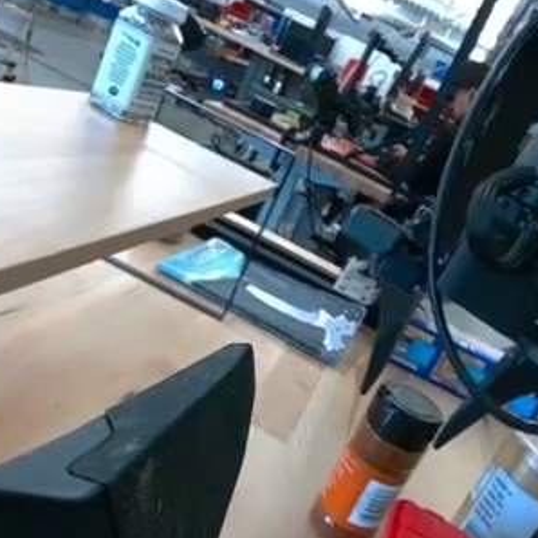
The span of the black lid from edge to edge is 4.2 cm.
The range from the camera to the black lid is 34.8 cm.
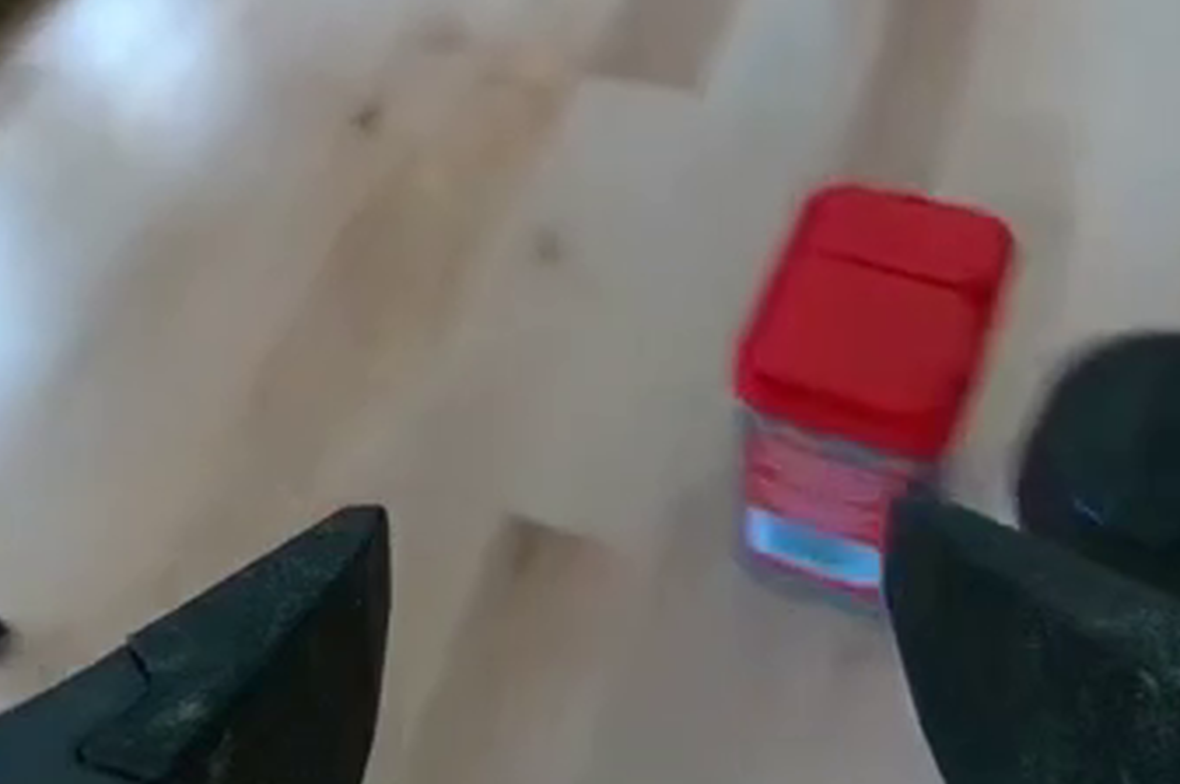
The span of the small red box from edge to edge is 4.3 cm.
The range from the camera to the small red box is 23.1 cm.
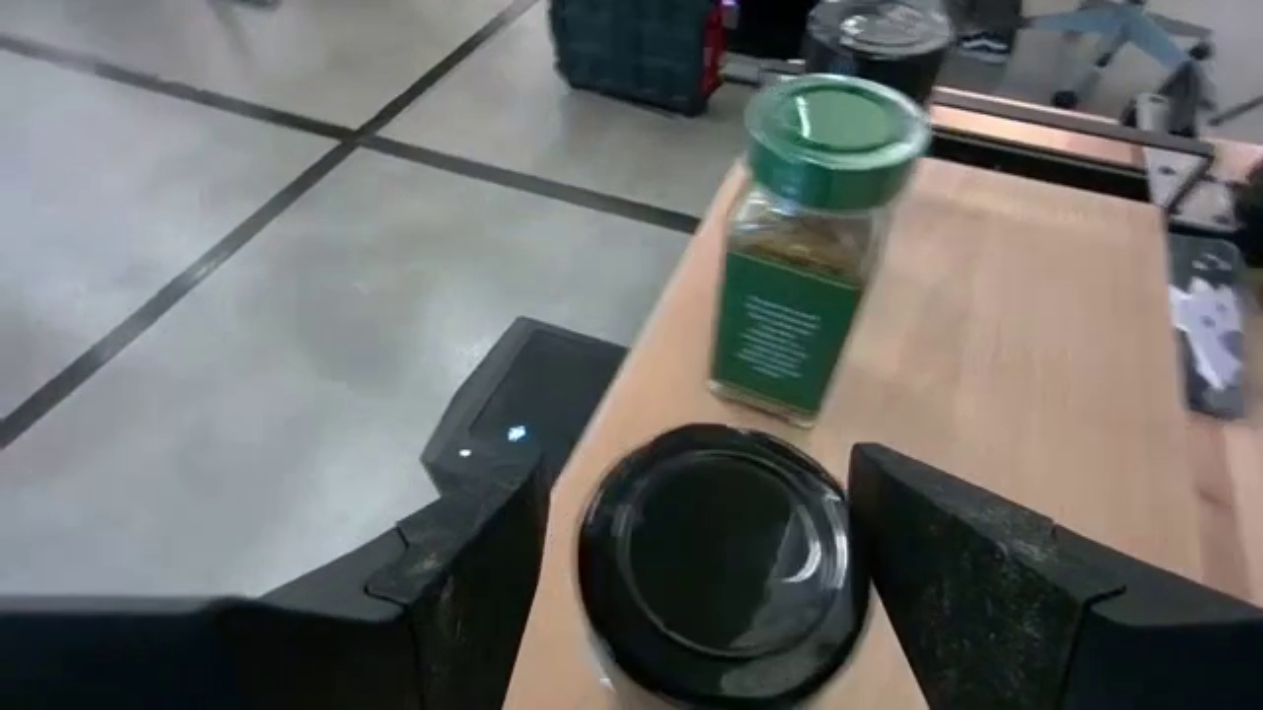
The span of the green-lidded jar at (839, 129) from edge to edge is 4.1 cm.
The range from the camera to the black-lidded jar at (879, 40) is 18.9 cm.
